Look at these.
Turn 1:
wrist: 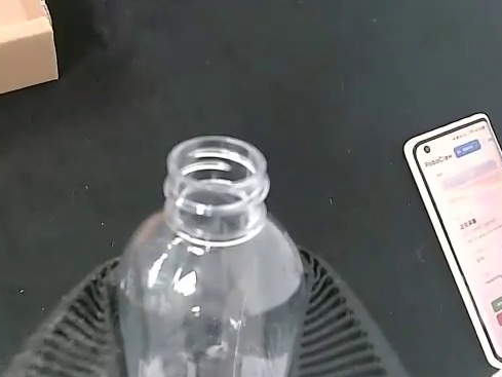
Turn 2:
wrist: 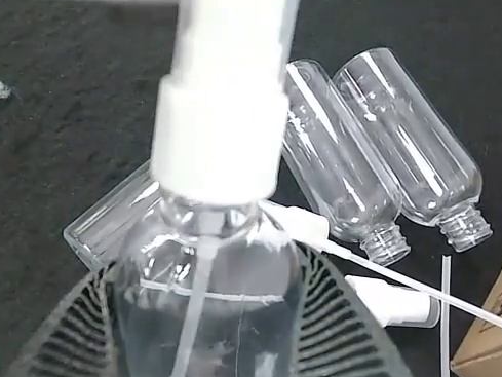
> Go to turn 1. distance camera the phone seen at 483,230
12.3 inches.
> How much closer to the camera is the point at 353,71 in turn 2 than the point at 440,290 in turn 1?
1.5 inches.
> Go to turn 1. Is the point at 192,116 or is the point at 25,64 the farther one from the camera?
The point at 192,116.
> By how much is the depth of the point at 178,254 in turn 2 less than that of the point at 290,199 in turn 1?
7.0 inches.
